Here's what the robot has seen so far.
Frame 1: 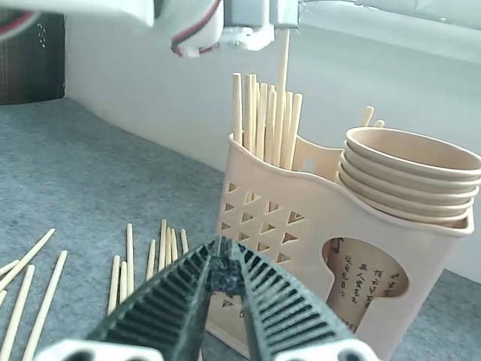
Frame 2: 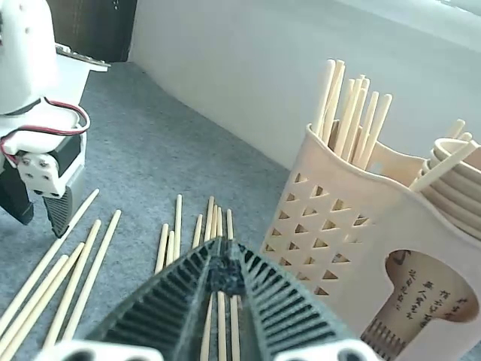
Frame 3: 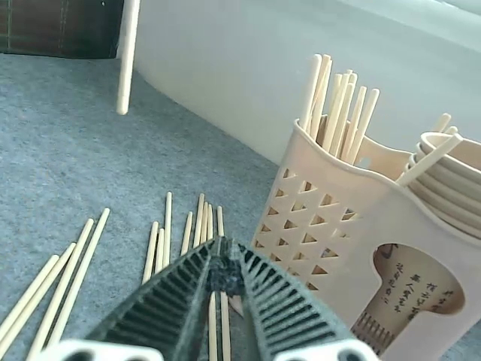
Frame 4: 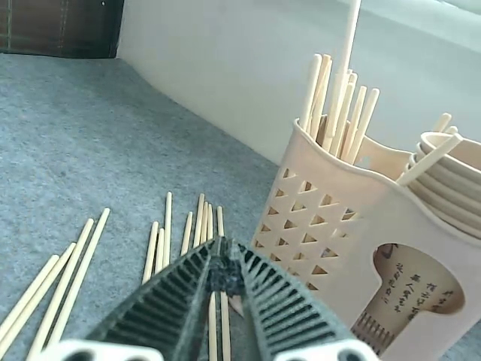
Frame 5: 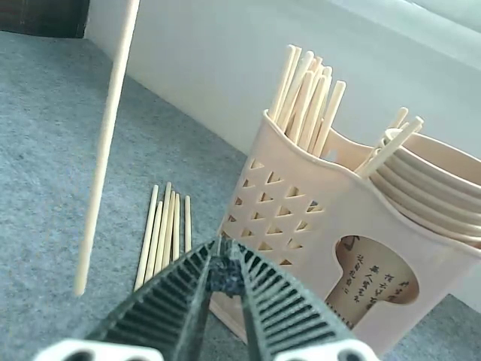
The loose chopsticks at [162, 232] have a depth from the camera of 0.317 m.
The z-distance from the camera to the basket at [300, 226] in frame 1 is 0.202 m.
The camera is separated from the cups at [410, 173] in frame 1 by 0.164 m.
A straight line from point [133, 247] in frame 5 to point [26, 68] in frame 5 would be 0.377 m long.
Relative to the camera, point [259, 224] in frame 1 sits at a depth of 0.219 m.
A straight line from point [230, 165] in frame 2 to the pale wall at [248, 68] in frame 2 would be 0.172 m long.
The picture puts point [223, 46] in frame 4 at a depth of 0.552 m.
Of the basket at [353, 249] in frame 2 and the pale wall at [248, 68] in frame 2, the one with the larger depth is the pale wall.
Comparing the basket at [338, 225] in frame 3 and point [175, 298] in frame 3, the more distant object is the basket at [338, 225] in frame 3.
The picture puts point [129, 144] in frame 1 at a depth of 0.574 m.
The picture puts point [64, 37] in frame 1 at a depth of 0.647 m.
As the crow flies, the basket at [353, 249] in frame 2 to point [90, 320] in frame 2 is 0.178 m.
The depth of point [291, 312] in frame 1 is 0.089 m.
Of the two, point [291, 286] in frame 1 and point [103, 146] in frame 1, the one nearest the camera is point [291, 286] in frame 1.
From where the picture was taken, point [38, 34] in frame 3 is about 0.593 m away.
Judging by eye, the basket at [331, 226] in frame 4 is 0.207 m from the camera.
